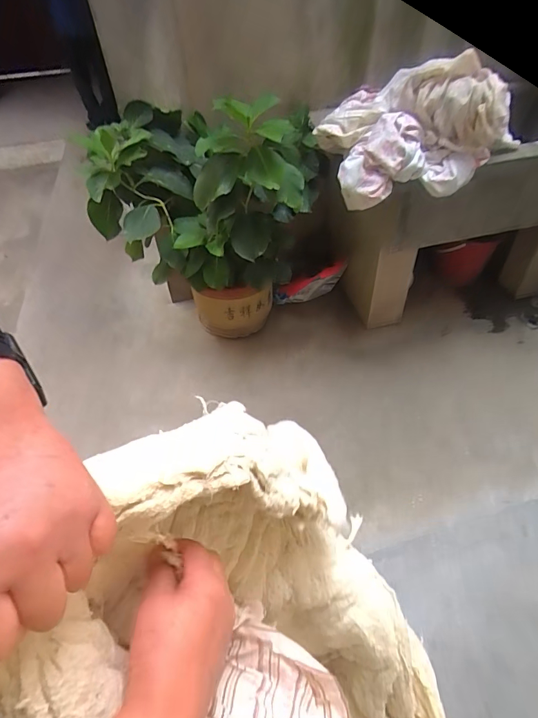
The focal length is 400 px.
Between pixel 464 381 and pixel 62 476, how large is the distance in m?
1.645

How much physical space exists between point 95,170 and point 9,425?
4.849ft

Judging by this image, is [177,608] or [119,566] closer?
[177,608]

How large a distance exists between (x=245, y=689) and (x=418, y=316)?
177.8 cm

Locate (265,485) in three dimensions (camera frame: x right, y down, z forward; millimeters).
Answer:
(-3, 122, 385)

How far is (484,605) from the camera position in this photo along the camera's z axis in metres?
1.048

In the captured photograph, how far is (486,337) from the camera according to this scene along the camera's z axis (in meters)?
1.801

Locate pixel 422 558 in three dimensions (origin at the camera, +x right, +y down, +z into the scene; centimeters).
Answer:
(42.7, 55.2, 111.0)

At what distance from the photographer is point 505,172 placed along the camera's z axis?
51.59 inches

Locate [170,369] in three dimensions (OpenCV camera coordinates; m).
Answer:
(-0.466, 0.047, 1.894)

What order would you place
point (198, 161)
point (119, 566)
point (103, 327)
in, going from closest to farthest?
point (119, 566) < point (198, 161) < point (103, 327)

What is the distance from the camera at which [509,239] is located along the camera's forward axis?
5.838 ft

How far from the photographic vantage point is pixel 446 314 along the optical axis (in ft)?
6.179

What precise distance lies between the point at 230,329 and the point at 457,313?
1062 millimetres

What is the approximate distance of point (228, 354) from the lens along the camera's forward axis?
191.2cm

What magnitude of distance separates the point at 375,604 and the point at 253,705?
27.4 centimetres

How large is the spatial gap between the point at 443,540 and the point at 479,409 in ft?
1.833

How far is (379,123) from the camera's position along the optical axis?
1.187 meters

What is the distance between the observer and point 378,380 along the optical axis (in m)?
1.729

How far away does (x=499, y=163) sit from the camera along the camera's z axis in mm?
1276

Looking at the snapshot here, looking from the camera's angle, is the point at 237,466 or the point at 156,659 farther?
the point at 237,466

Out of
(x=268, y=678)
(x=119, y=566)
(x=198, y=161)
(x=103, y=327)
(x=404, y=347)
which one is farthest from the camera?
(x=103, y=327)

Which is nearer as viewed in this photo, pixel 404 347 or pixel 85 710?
pixel 85 710
